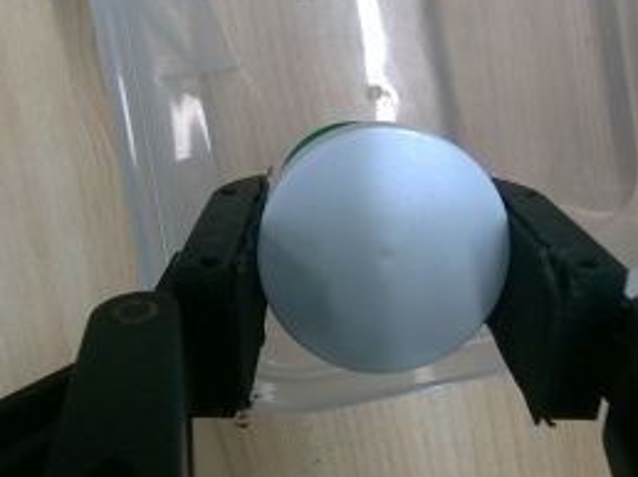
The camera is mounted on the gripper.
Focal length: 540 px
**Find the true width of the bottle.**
Approx. 4.0cm.

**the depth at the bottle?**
Approx. 8.4cm.

